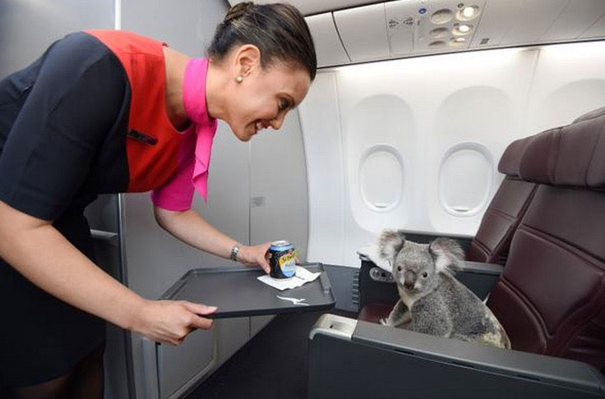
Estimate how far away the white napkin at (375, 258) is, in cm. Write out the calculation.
Endpoints: (357, 250), (391, 271)
Real size ≈ 20.6 cm
Size in pixels = √((391 − 357)² + (271 − 250)²) = 40 px
Focal length ≈ 290 px
Depth = focal length × real size / size in pixels = 290 × 20.6 / 40 = 149.3 cm
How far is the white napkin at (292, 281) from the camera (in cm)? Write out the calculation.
Endpoints: (256, 278), (320, 272)
Real size ≈ 19.9 cm
Size in pixels = √((320 − 256)² + (278 − 272)²) = 64 px
Depth = focal length × real size / size in pixels = 290 × 19.9 / 64 = 90.2 cm
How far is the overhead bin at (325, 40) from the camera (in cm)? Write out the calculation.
Endpoints: (321, 13), (334, 66)
Real size ≈ 33.5 cm
Size in pixels = √((334 − 321)² + (66 − 13)²) = 55 px
Depth = focal length × real size / size in pixels = 290 × 33.5 / 55 = 176.6 cm
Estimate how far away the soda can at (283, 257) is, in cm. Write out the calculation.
Endpoints: (281, 240), (281, 278)
Real size ≈ 12.2 cm
Size in pixels = 278 − 240 = 38 px
Depth = focal length × real size / size in pixels = 290 × 12.2 / 38 = 93.1 cm
